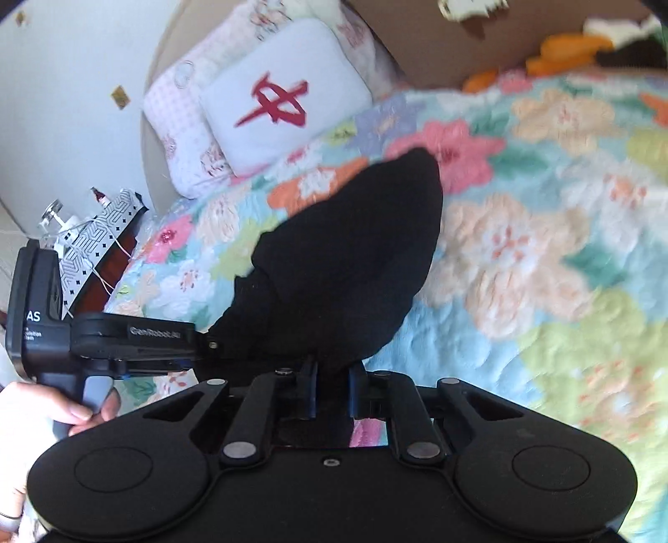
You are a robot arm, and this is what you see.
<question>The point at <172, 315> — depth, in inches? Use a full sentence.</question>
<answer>The z-distance from the camera to the point at <172, 315> is 15.6 in.</answer>
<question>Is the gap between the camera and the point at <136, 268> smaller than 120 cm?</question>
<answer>yes</answer>
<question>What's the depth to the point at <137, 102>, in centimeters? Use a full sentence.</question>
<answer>The point at <137, 102> is at a depth of 78.1 cm.</answer>
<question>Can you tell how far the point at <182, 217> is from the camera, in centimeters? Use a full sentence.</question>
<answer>The point at <182, 217> has a depth from the camera of 65.3 cm.</answer>
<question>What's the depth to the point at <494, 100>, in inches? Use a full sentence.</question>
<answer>From where the picture was taken, the point at <494, 100> is about 13.6 in away.</answer>
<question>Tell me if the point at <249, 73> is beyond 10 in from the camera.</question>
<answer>yes</answer>
